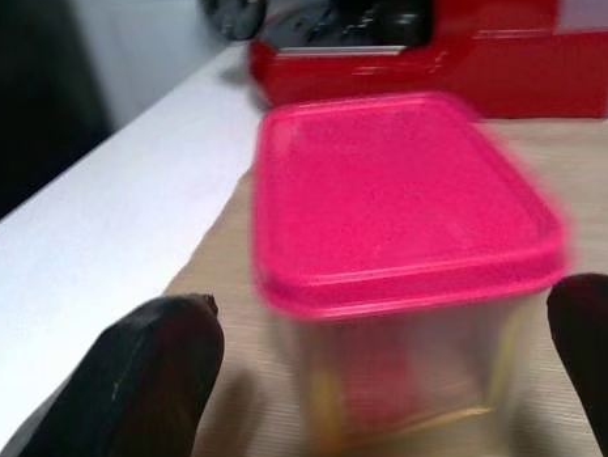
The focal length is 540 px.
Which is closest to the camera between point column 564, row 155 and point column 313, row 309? point column 313, row 309
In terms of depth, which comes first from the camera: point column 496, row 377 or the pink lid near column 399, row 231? the pink lid near column 399, row 231
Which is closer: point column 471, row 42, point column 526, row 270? point column 526, row 270
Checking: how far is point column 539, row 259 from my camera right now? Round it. 10 centimetres
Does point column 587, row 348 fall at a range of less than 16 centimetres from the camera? yes
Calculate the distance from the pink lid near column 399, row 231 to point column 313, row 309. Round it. 3 centimetres
